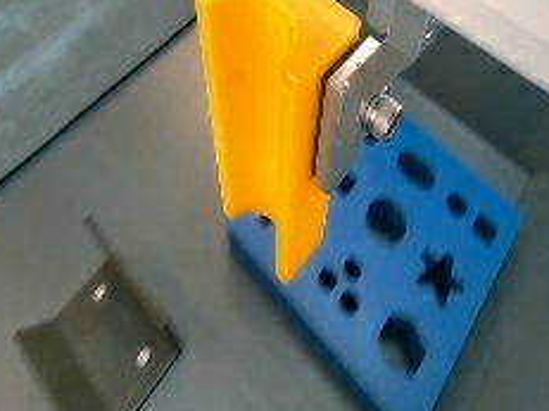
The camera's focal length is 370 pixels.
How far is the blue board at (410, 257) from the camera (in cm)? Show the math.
True size ≈ 24.1 cm
Endpoints: (312, 342), (493, 188)
Apparent size = √((493 − 312)² + (342 − 188)²) = 238 px
Distance = focal length × true size ÷ apparent size = 370 × 24.1 ÷ 238 = 37.5 cm
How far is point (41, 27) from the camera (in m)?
0.480
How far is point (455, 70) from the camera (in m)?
0.486
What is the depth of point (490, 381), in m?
0.337
